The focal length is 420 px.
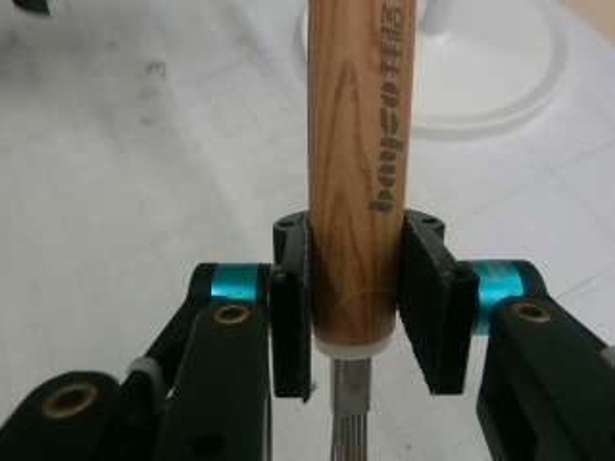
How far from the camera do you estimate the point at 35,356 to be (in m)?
0.23

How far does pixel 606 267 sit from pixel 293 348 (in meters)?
0.24

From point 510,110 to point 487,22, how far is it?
0.10 metres

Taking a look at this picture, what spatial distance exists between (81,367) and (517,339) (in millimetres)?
228

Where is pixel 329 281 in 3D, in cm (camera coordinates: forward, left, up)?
(9.3, -0.5, -1.1)

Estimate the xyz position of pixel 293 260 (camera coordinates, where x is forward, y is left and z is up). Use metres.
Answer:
(0.081, 0.003, -0.006)

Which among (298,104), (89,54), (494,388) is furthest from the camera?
(89,54)

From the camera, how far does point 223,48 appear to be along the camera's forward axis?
13.29 inches

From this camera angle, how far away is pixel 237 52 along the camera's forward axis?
335 mm

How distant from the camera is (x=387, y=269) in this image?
9.3 centimetres

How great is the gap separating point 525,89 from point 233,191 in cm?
21.9

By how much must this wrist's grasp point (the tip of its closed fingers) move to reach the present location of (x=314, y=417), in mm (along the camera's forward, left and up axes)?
(96, 6, -87)

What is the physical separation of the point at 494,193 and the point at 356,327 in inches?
8.25

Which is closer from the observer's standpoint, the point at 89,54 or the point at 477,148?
the point at 477,148

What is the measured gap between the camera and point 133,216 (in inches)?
10.46

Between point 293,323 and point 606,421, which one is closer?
point 606,421

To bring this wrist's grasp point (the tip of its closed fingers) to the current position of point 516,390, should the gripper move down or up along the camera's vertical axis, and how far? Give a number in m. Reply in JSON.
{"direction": "down", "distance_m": 0.017}

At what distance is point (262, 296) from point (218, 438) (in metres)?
0.03

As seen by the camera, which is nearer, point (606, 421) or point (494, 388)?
point (606, 421)

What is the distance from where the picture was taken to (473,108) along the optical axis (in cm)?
28.8

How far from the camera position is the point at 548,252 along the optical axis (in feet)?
0.81

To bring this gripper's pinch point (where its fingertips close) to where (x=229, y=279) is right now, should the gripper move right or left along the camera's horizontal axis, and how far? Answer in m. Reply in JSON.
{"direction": "left", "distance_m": 0.025}

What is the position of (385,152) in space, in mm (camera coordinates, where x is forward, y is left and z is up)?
(86, -16, 16)

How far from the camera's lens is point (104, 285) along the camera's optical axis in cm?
24.4

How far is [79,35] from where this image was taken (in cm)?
35.0

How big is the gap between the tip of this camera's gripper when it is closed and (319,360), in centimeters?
12.6

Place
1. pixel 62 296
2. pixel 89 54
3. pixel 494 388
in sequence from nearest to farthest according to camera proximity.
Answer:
pixel 494 388 → pixel 62 296 → pixel 89 54
